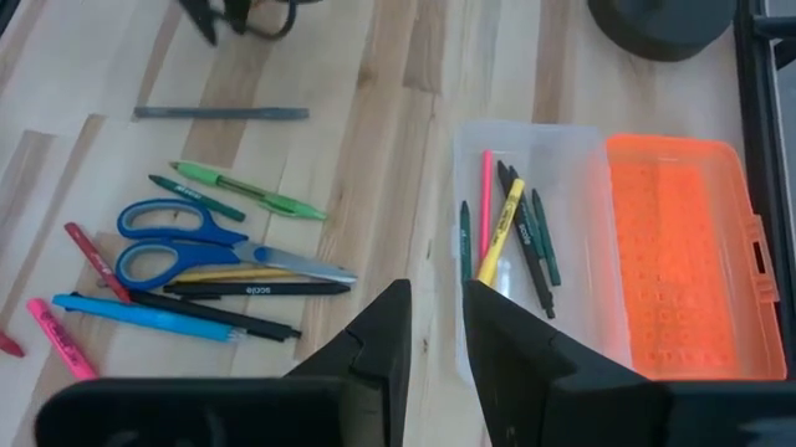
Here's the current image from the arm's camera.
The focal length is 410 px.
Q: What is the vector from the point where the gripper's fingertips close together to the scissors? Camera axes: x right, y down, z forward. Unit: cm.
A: (-15.8, -0.3, 21.4)
